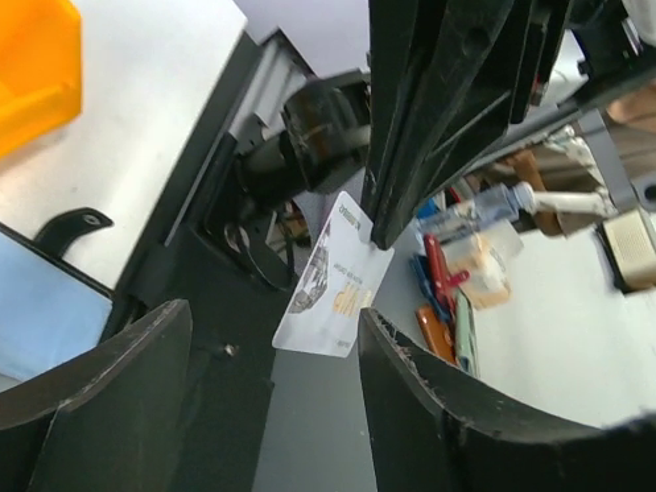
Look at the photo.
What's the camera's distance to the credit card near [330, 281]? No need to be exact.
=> ~7 in
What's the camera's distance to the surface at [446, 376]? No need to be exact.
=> ~4 in
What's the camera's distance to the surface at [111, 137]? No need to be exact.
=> ~15 in
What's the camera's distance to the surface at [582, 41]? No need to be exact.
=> ~18 in
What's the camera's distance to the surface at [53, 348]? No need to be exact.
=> ~11 in
